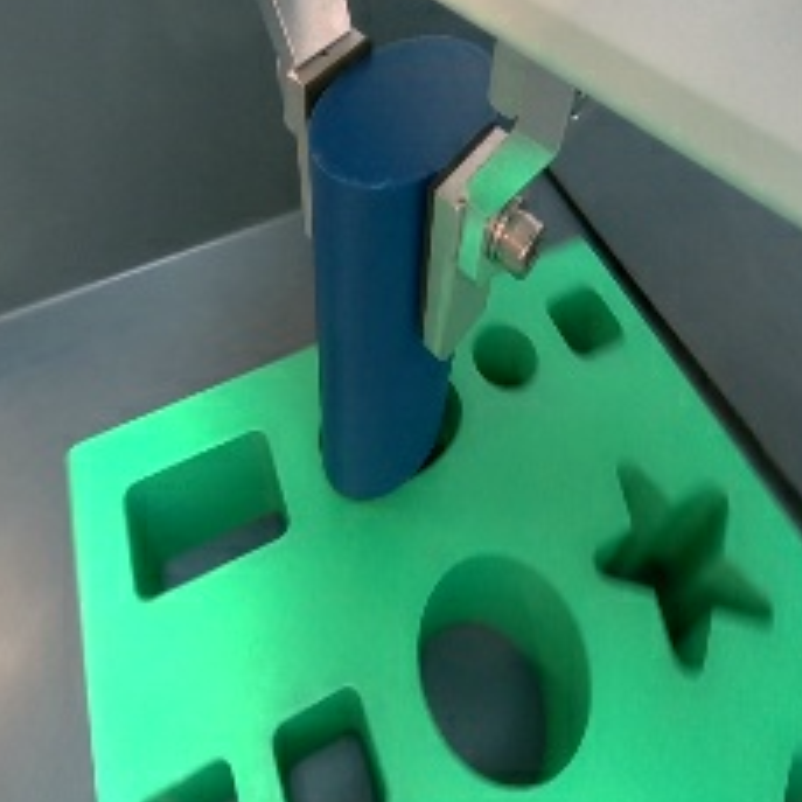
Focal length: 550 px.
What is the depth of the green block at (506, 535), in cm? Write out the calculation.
Real size ≈ 24.9 cm
Edges: (75, 535), (796, 535)
Size in the image = 796 - 75 = 721 px
Depth = focal length · real size / size in the image = 550 · 24.9 / 721 = 19.0 cm
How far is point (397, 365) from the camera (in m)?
0.147
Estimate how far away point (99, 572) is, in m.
0.179
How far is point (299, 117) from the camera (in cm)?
13.1
